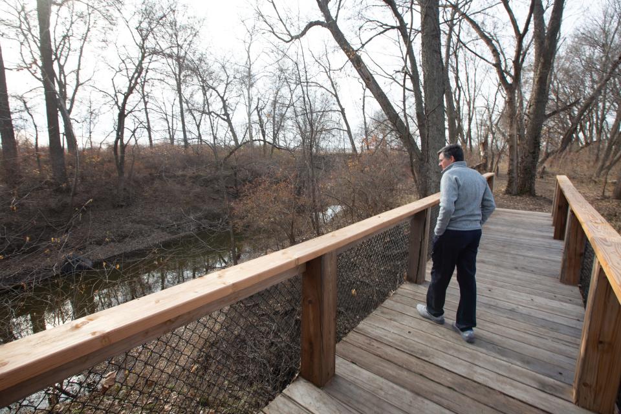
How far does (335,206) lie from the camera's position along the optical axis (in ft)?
44.9

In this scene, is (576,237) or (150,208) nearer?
(576,237)

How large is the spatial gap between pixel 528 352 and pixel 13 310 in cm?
771

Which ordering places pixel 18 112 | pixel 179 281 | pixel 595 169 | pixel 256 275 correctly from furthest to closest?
pixel 595 169
pixel 18 112
pixel 179 281
pixel 256 275

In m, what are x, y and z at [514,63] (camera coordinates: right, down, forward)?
(7.19, -5.07, 10.34)

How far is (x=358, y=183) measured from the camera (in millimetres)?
12047

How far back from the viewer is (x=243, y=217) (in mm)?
13914

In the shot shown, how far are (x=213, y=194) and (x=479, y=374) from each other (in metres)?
17.4

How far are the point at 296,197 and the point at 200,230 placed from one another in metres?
5.56

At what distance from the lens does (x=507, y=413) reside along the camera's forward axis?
1.83 m

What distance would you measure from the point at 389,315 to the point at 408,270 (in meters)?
0.86

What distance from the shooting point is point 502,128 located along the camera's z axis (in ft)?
87.4

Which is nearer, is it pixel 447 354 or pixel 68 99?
pixel 447 354

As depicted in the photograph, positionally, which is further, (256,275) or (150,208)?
(150,208)

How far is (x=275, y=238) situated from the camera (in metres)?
12.1

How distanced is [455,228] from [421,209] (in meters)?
0.74

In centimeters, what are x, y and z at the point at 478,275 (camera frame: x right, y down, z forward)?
(219, 90, 383)

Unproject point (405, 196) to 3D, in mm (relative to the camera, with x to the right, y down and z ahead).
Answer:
(4126, -434, 12695)

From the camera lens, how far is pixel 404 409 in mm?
1862

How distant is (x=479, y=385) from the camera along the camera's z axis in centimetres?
204

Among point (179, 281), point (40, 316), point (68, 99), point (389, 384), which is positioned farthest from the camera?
point (68, 99)

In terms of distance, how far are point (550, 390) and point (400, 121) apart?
6888 mm

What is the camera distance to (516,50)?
10.1 meters
